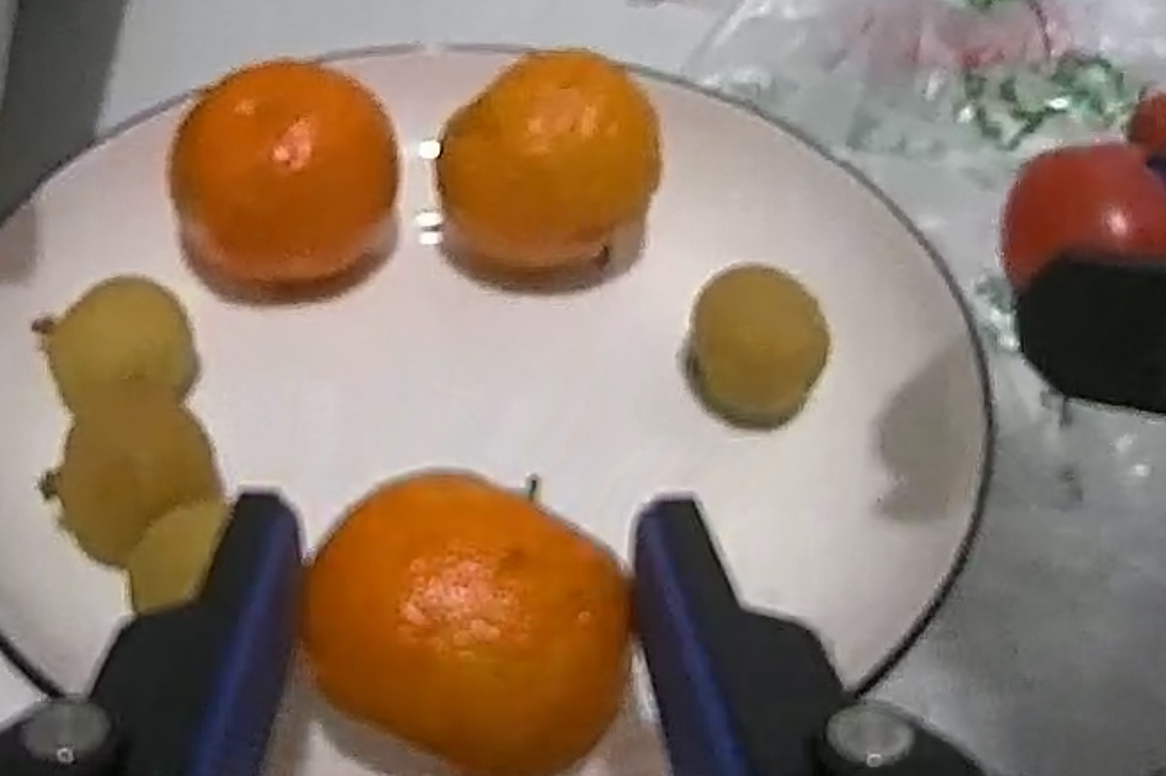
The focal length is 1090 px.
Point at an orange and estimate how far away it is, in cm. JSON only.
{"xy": [467, 622], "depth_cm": 11.0}
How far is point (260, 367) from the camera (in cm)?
19.9
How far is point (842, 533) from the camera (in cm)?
16.1
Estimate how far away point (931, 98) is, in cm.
28.3
